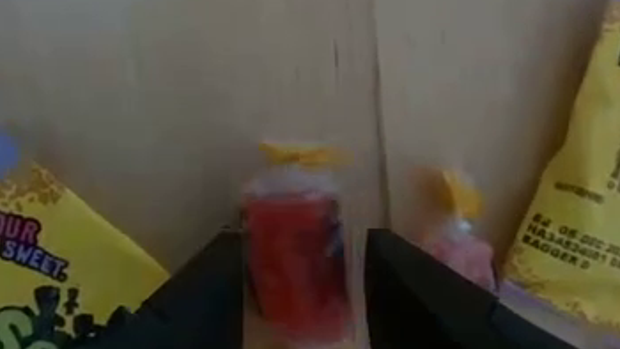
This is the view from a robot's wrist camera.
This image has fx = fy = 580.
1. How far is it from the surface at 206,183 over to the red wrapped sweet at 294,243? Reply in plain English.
The direct distance between the surface at 206,183 and the red wrapped sweet at 294,243 works out to 0.8 inches.
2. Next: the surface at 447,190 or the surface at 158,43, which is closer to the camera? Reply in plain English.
Between the surface at 447,190 and the surface at 158,43, the one closer to the camera is the surface at 158,43.
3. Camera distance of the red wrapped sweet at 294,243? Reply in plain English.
The depth at the red wrapped sweet at 294,243 is 4.3 inches.
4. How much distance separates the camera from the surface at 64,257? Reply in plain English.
The surface at 64,257 appears at a camera distance of 3.9 inches.
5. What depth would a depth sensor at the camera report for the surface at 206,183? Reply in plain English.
In this image, the depth of the surface at 206,183 is roughly 4.4 inches.
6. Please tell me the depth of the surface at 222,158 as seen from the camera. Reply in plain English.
Measured from the camera, the surface at 222,158 is 4.4 inches away.
